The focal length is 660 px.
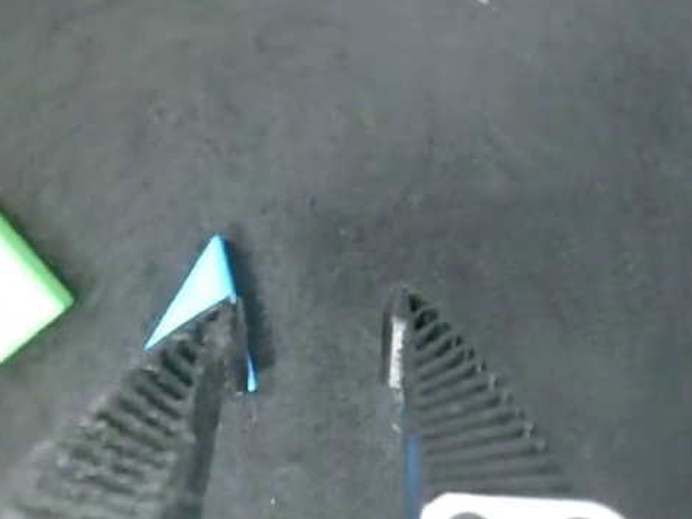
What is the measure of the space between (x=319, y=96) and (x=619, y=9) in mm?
67

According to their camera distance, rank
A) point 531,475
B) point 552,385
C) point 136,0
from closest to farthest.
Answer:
1. point 531,475
2. point 136,0
3. point 552,385

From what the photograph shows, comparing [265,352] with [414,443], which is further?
[265,352]

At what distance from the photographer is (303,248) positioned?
14.8cm

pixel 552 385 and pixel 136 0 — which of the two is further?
pixel 552 385

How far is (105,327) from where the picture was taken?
0.146m

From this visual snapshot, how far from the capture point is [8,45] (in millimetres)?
135

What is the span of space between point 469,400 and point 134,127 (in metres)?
0.090

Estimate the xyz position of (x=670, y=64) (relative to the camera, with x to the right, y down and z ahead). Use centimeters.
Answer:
(7.1, -4.3, 14.9)

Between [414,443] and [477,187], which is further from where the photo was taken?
[477,187]

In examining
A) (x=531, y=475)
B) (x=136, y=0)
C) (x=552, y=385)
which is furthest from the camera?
(x=552, y=385)

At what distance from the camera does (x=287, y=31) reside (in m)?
0.140

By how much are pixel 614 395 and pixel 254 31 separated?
11.6 centimetres

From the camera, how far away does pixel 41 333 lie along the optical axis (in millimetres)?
145

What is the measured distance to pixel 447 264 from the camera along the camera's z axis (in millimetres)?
151

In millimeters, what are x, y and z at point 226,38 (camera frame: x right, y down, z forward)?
(-26, -48, 139)

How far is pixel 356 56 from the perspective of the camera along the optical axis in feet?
0.467

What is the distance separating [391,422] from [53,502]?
0.293ft

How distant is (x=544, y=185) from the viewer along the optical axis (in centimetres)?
15.1

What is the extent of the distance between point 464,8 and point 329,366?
8.4 cm

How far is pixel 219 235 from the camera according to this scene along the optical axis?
0.475 feet

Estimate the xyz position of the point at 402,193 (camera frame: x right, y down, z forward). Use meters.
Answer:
(0.013, -0.015, 0.148)

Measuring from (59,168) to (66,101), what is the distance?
0.048 ft
